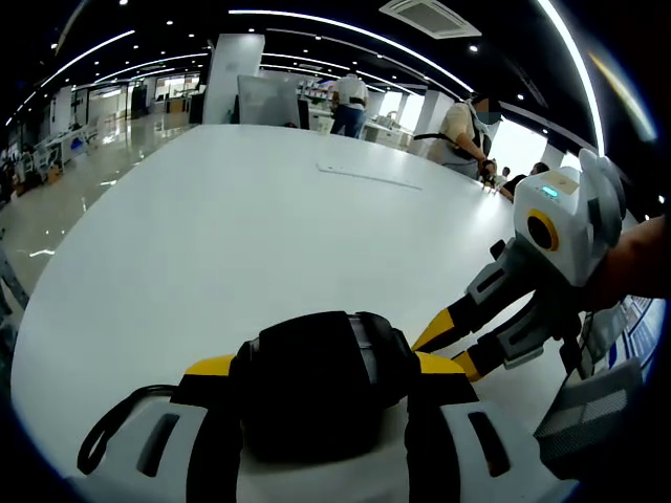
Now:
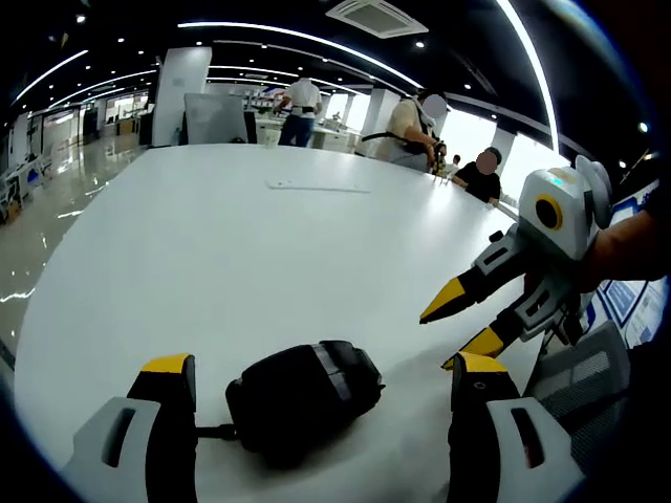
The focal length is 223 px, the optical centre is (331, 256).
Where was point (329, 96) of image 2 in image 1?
[383, 93]
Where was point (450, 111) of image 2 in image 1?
[502, 121]
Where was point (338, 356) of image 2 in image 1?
[373, 329]
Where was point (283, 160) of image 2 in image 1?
[335, 148]
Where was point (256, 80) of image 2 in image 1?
[310, 70]
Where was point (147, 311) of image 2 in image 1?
[176, 269]
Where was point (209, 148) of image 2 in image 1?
[260, 129]
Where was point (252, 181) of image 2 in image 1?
[302, 163]
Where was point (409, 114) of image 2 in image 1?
[462, 118]
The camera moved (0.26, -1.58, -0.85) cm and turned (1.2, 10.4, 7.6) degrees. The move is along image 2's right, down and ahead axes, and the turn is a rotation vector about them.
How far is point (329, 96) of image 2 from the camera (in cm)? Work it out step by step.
Match in image 1: (383, 93)
Lens distortion: too large to triangulate
Depth by eye: about 536.8 cm
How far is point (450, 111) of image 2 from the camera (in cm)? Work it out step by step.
Match in image 1: (502, 121)
Lens distortion: too large to triangulate
Depth by eye: about 405.9 cm
